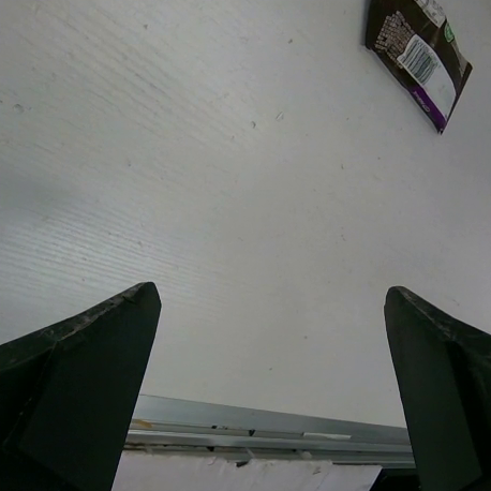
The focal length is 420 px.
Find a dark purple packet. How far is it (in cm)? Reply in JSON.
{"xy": [411, 36], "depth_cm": 28.6}
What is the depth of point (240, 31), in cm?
23.8
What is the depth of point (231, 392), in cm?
31.8
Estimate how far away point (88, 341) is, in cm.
10.0
